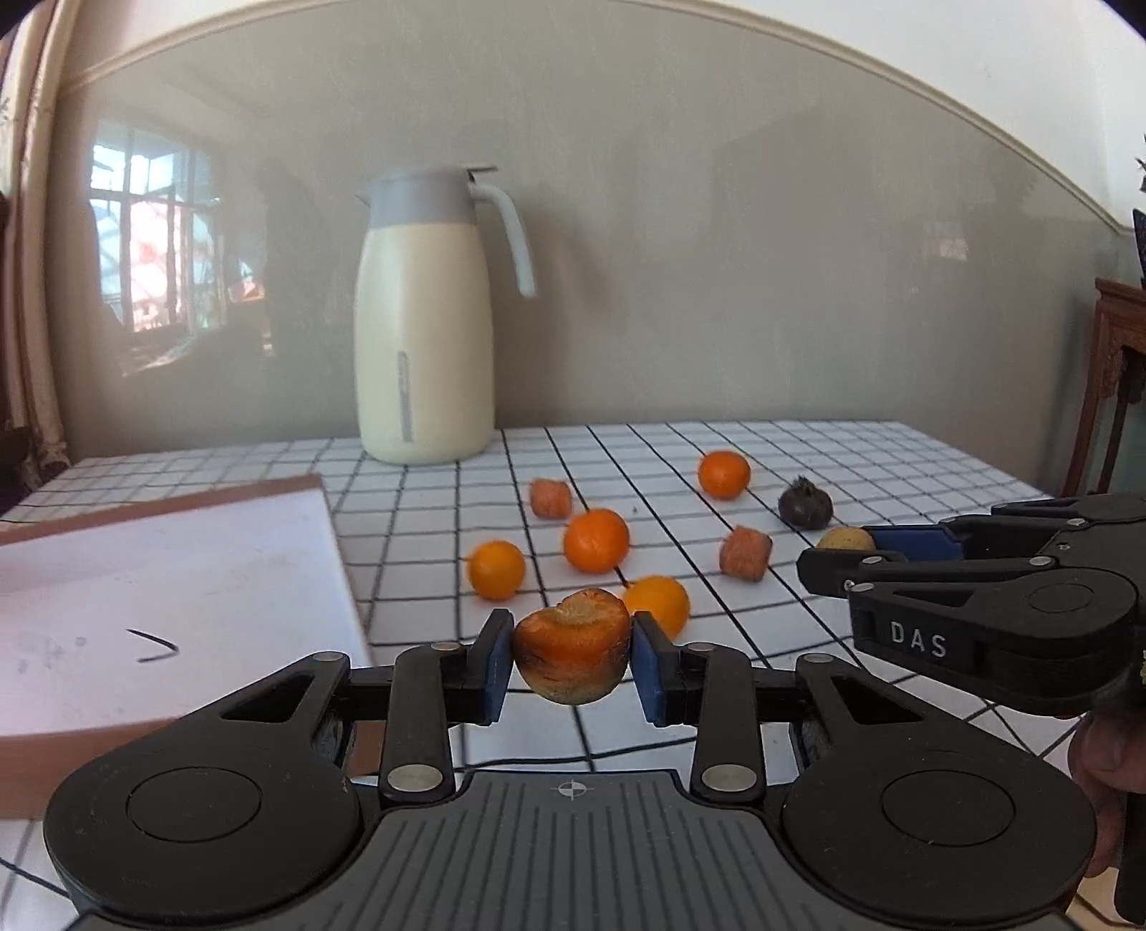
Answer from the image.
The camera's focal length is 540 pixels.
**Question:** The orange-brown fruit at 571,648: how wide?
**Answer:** Approximately 1.2in

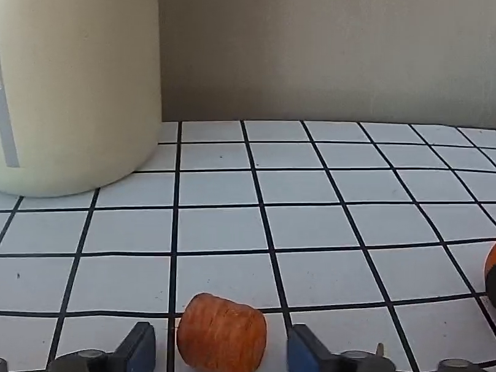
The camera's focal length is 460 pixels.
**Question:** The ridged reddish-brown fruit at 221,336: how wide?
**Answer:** Approximately 1.2in

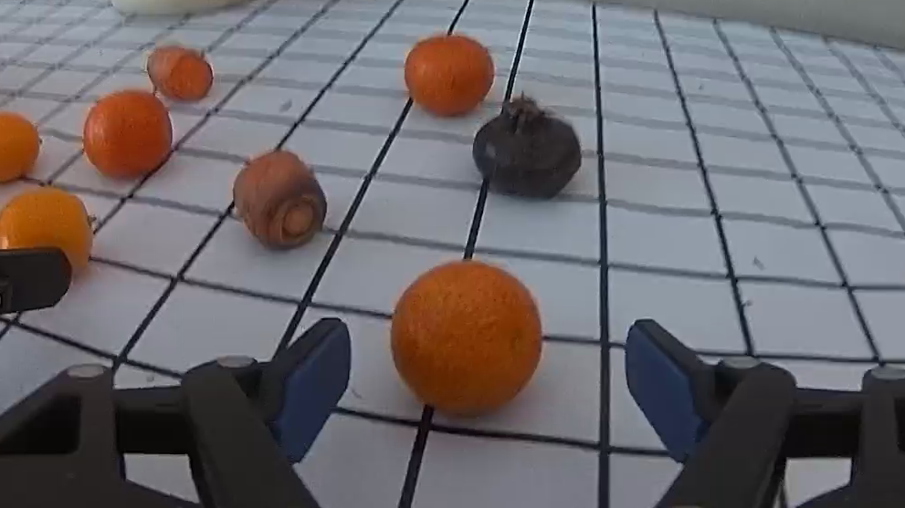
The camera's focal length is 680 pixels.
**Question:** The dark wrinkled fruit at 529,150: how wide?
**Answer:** Approximately 1.6in

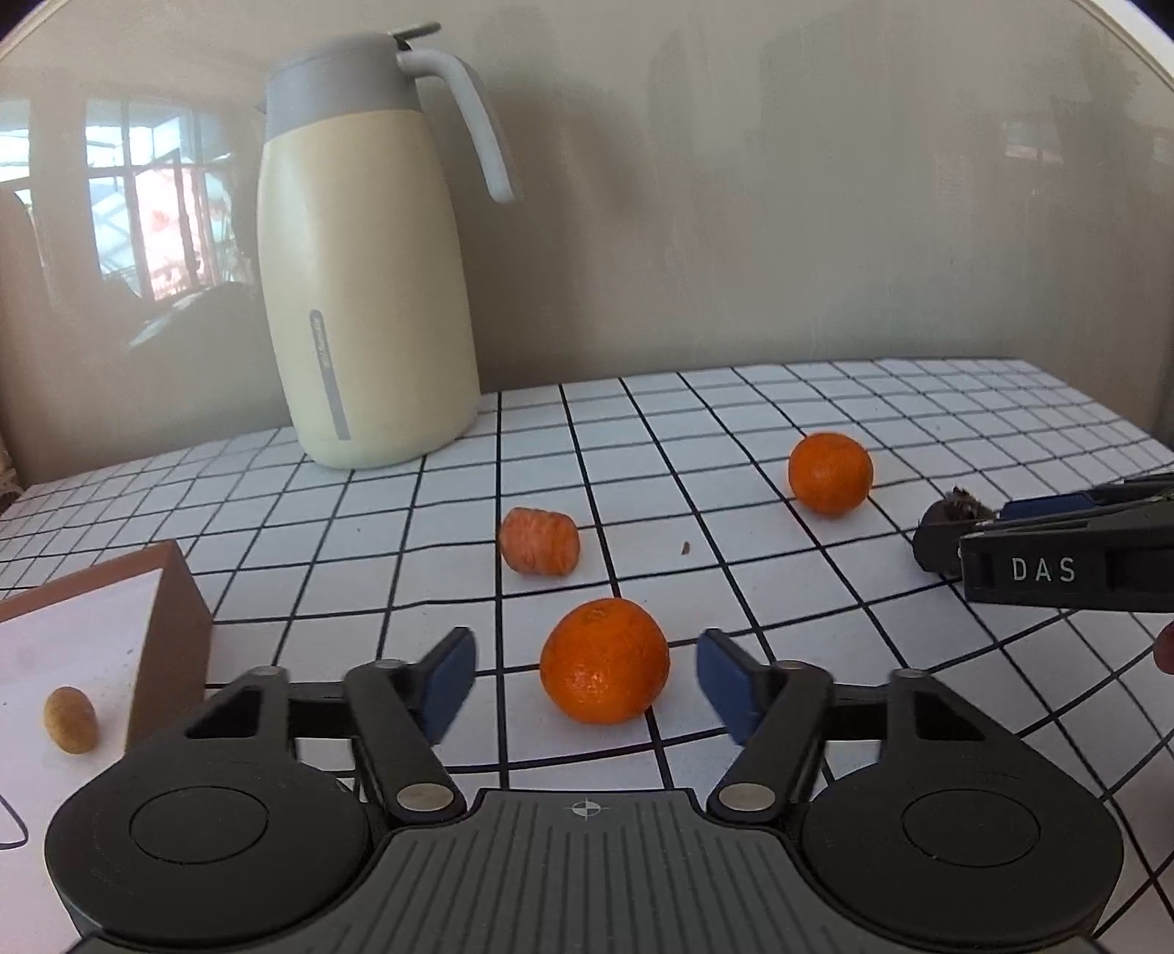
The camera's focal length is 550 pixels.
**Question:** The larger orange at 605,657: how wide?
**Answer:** Approximately 1.6in

